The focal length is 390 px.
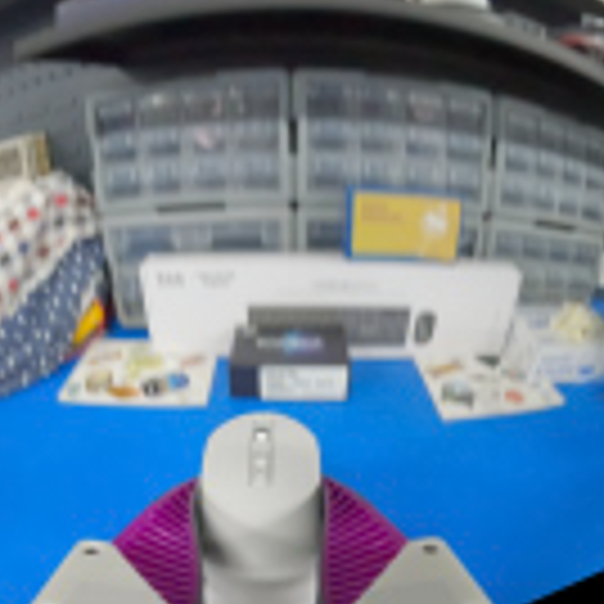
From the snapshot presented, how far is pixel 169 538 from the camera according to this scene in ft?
0.301

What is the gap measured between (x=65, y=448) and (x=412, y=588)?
42.6cm

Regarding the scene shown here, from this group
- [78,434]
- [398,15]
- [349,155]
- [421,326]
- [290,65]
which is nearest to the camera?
[398,15]

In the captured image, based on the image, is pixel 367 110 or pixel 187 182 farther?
pixel 187 182

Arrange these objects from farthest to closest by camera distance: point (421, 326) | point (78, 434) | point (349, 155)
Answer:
point (421, 326), point (349, 155), point (78, 434)

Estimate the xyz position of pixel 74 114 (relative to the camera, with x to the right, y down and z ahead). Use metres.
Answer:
(-0.412, -0.364, 0.589)

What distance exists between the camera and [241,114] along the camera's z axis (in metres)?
0.470

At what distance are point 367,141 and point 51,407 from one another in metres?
0.543

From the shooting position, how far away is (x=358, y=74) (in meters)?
0.443

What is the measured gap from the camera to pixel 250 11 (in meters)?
0.313

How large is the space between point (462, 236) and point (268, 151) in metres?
0.301

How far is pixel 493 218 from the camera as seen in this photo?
53.2 centimetres

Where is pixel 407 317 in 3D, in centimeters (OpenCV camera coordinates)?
(14.6, 2.0, 52.8)

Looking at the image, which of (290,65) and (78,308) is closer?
(78,308)

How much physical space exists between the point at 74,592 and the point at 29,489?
36.0 cm

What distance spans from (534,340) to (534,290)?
14.8 cm

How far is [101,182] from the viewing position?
0.499 m

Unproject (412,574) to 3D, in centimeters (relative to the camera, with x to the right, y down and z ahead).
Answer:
(2.9, 6.5, 7.6)

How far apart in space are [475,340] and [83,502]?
1.798 ft

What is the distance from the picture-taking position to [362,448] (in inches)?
15.71

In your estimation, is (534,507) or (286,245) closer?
(534,507)

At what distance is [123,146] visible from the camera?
0.482 metres

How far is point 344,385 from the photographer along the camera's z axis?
46.2 cm
